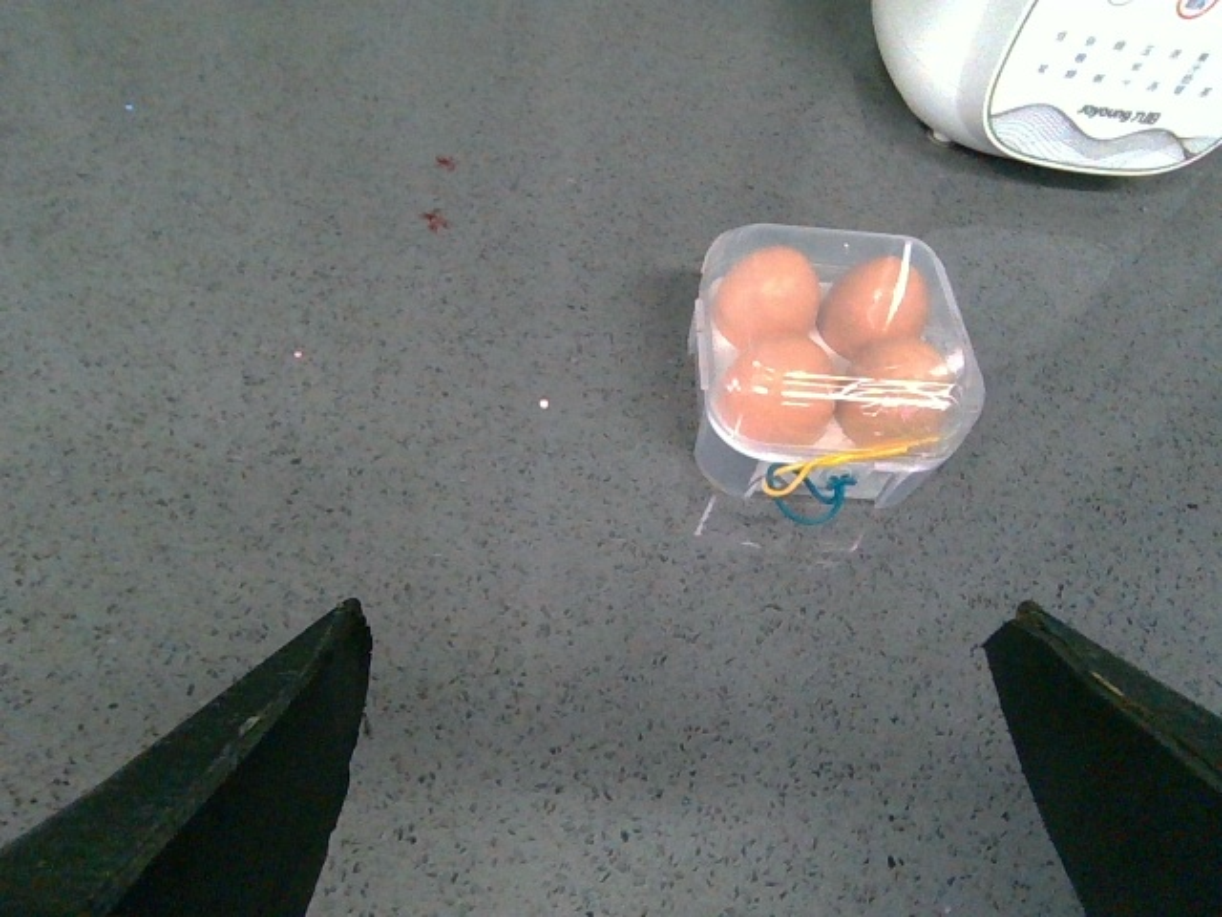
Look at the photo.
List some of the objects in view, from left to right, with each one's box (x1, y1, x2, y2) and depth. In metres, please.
clear plastic container: [689, 224, 985, 508]; 0.305 m
brown egg: [712, 246, 821, 350]; 0.286 m
brown egg: [712, 336, 838, 449]; 0.264 m
yellow rubber band: [762, 437, 939, 499]; 0.275 m
blue rubber band: [766, 464, 857, 525]; 0.275 m
brown egg: [819, 256, 930, 359]; 0.292 m
brown egg: [836, 338, 955, 445]; 0.269 m
white rice cooker: [873, 0, 1222, 176]; 0.387 m

